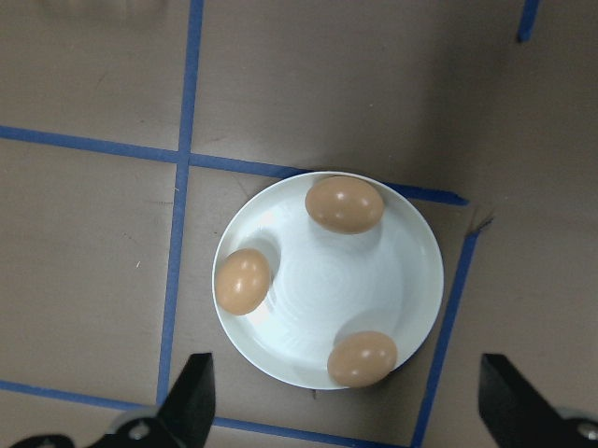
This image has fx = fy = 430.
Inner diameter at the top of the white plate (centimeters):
17.6
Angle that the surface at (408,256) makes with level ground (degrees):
13
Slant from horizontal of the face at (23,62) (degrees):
0
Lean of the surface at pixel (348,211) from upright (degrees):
89
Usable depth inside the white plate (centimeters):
1.5
